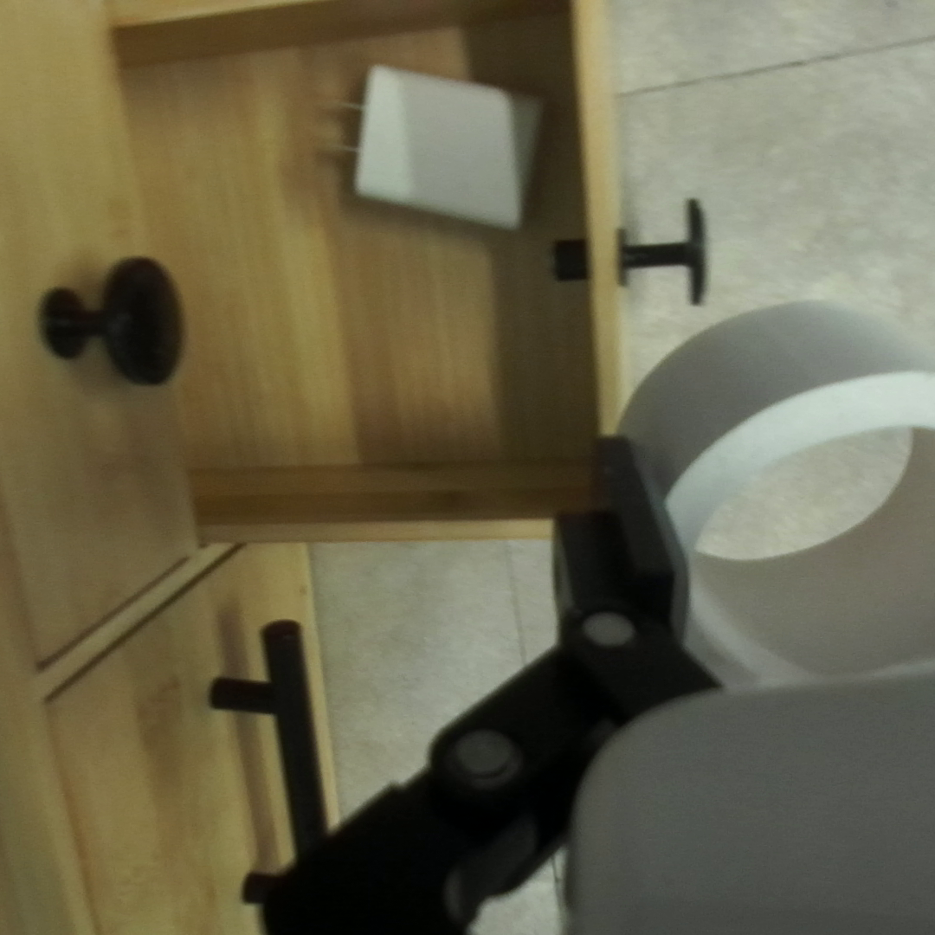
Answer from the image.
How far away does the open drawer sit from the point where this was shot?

12.7 inches.

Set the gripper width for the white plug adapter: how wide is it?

It's about 2.1 inches across.

